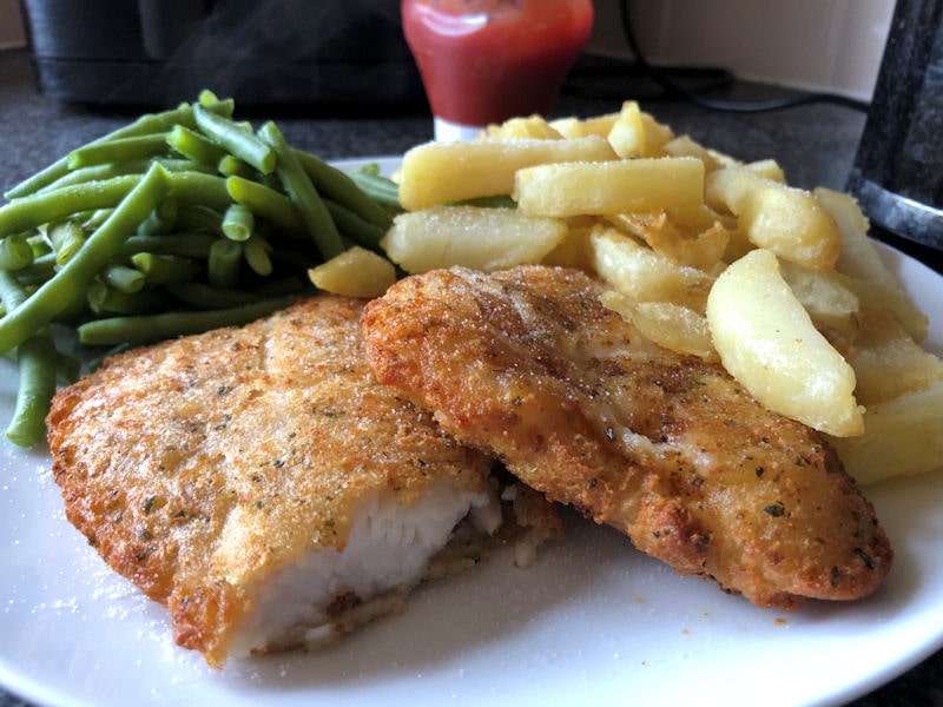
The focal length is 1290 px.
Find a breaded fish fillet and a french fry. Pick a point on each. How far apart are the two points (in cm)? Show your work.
Breaded fish fillet: pixel (628, 433), depth ≈ 30.7 cm
French fry: pixel (483, 166), depth ≈ 38.5 cm
Gap across the image ≈ 8.2 cm
Depth gap = 38.5 - 30.7 = 7.8 cm
Straight-line distance = √(gap across the image² + depth gap²) = √(8.2² + 7.8²) = 11.3 cm
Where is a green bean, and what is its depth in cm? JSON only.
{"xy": [172, 324], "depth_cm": 38.5}
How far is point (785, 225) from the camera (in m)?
0.364
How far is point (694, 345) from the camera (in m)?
0.334
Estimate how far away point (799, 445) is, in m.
0.306
